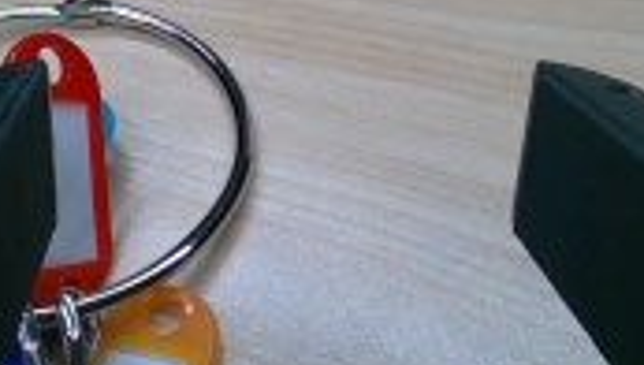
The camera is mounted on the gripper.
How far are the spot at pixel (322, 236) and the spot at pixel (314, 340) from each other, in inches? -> 0.8 in
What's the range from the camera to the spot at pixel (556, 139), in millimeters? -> 98 mm
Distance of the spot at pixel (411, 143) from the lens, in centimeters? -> 15.9 cm
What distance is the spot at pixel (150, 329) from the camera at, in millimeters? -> 133 mm
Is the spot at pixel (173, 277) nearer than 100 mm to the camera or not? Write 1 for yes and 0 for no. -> 0
